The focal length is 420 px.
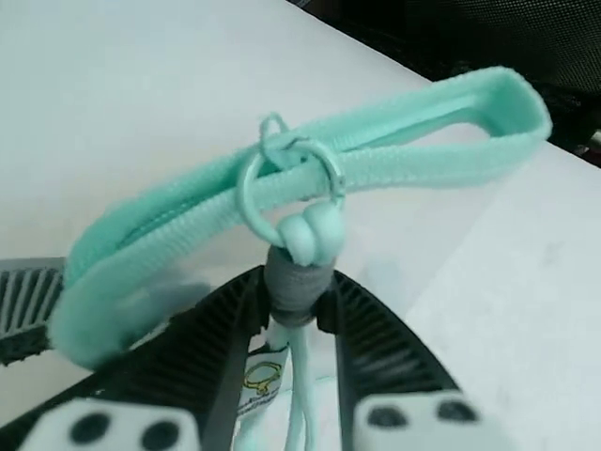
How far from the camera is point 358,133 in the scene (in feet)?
0.38

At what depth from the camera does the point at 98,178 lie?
13.78 inches

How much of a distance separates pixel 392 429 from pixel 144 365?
0.05 meters

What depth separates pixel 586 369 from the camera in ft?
1.04

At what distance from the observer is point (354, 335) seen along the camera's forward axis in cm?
10.1

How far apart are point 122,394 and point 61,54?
1.431 ft

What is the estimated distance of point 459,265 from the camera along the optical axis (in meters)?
0.35

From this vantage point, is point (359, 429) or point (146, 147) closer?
point (359, 429)

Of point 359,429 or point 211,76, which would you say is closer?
point 359,429

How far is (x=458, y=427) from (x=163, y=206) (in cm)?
8.3

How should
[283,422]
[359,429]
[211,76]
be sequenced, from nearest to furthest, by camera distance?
[359,429] → [283,422] → [211,76]

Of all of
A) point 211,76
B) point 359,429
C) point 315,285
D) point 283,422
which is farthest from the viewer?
point 211,76

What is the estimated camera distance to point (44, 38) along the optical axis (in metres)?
0.42

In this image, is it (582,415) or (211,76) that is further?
(211,76)

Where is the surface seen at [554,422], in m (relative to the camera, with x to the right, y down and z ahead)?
(0.170, 0.137, 0.296)

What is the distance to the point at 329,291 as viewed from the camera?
0.415ft

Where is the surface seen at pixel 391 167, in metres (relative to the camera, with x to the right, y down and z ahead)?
(0.021, -0.015, 0.110)

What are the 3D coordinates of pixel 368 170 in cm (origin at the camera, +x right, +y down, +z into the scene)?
(1.5, -1.4, 10.9)

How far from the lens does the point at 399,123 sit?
120mm

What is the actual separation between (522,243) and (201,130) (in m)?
0.30

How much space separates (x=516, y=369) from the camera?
12.24 inches

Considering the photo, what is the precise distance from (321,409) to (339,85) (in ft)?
0.99

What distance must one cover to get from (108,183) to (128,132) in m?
0.05
